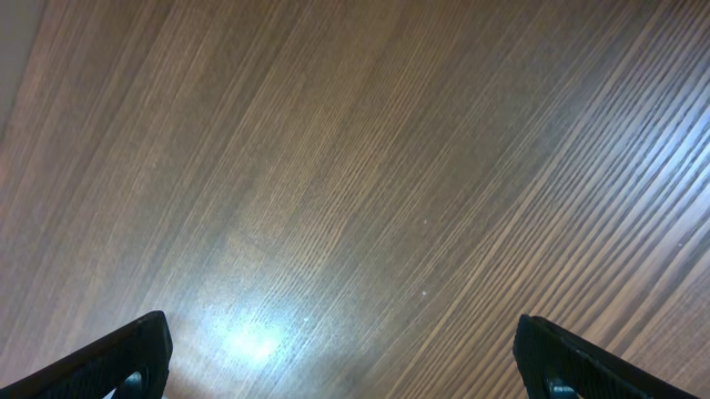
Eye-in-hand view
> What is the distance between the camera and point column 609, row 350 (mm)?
313
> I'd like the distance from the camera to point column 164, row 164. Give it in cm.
37.2
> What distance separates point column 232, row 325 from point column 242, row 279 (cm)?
5.2
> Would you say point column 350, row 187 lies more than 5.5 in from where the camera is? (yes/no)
yes
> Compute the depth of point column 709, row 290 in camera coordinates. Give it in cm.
29.4
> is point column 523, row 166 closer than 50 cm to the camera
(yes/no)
yes
